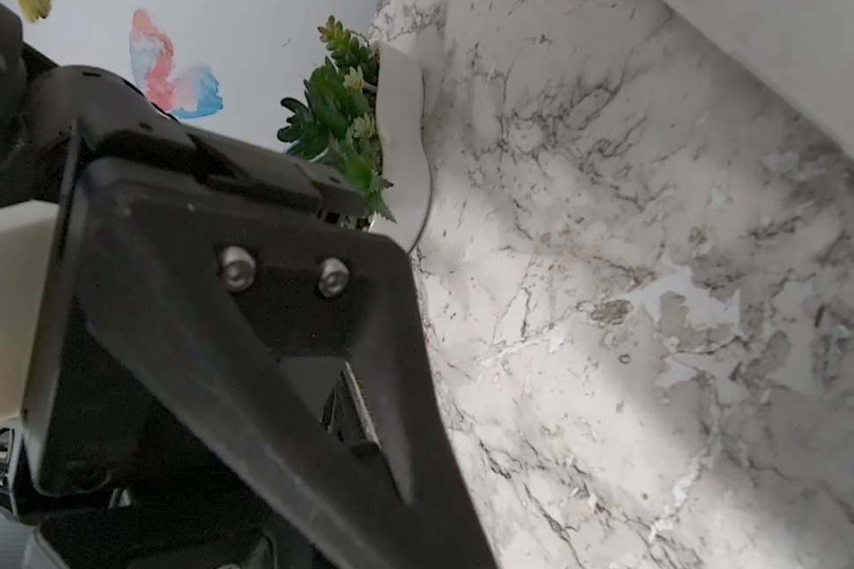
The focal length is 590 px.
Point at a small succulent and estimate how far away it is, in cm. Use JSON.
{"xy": [327, 129], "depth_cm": 38.5}
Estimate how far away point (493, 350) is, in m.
0.292
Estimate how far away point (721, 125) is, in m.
0.194
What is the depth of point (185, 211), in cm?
9.4
